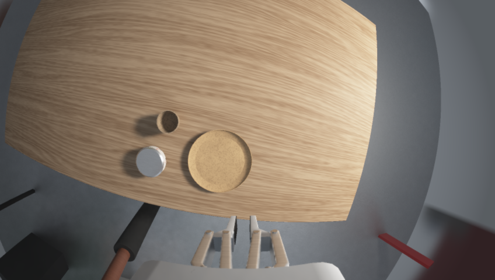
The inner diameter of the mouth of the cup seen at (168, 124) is 56 mm.
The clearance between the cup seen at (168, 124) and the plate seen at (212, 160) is 60 mm.
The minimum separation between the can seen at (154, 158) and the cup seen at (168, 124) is 52 mm.
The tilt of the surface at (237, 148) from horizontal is 1°.
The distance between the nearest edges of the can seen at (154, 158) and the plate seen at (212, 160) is 65 mm.
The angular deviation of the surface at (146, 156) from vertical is 90°.
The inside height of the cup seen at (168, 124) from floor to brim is 38 mm.
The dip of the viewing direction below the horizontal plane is 77°.
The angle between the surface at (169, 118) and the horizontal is 0°.
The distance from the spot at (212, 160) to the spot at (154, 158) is 161 mm.
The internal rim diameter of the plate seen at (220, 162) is 180 mm.
